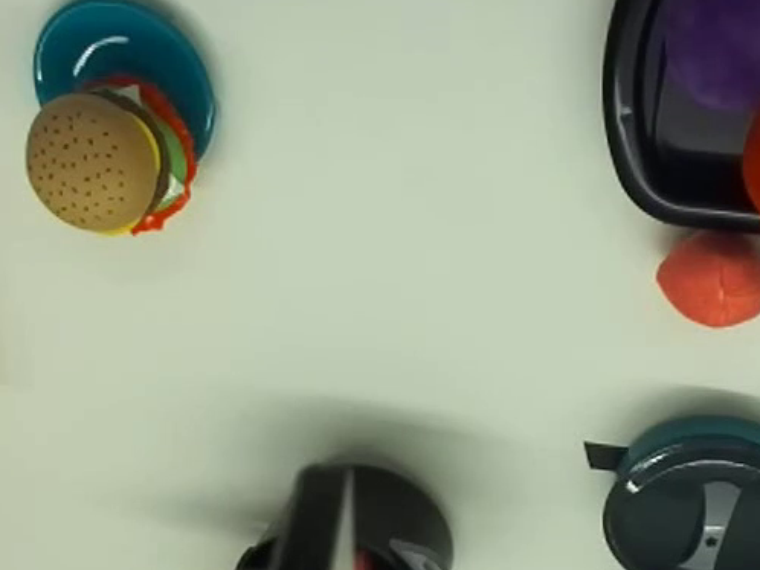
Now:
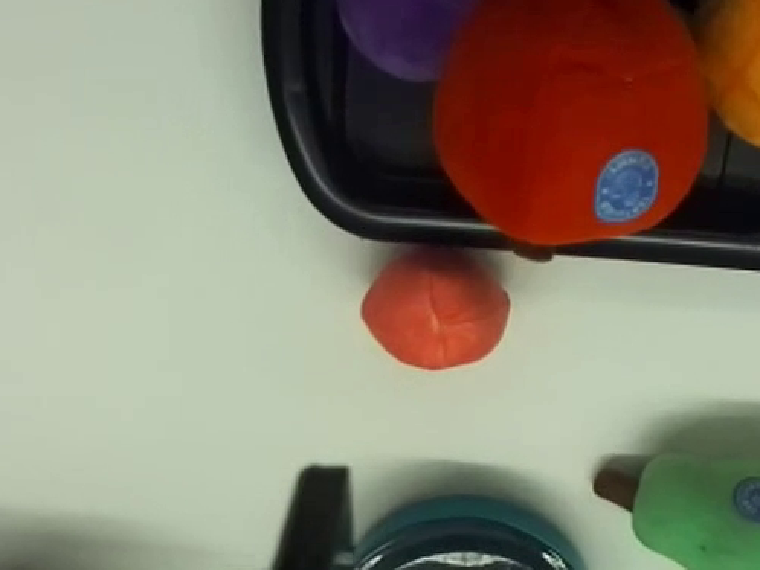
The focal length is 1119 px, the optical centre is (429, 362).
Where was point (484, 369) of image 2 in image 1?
[752, 325]
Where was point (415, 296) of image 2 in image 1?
[707, 273]
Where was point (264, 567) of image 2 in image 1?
[555, 459]
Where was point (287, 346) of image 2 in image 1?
[591, 296]
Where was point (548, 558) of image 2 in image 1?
out of view
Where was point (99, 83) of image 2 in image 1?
[466, 94]
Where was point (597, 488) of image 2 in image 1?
out of view
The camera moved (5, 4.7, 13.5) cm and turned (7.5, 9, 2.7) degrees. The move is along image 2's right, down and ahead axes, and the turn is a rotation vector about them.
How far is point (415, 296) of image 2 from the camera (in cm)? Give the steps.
Same point in image 1: (707, 273)
Lens distortion: small
With the camera's turn undone = (707, 273) rotated by (-7.5, -9, -2.7) degrees = (524, 412)
Parallax in y = 412 - 296 = 116 px
Pixels from centre = 412 - 362 = 50 px
Depth = (focal length × move down - pixels from centre × move ahead) / parallax = (1119 × 4.7 - 50 × 13.5) / 116 = (5259.3 - 675) / 116 = 4584.3 / 116 = 39.5 cm
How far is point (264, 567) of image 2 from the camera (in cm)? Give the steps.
Same point in image 1: (555, 459)
Lens distortion: small
With the camera's turn undone = (555, 459) rotated by (-7.5, -9, -2.7) degrees = (387, 606)
Parallax in x = 387 - 264 = 123 px
Pixels from centre = 387 - 429 = -42 px
Depth = (focal length × move right - pixels from centre × move ahead) / parallax = (1119 × 5 - (-42) × 13.5) / 123 = (5595 - (-567)) / 123 = 6162 / 123 = 50.1 cm
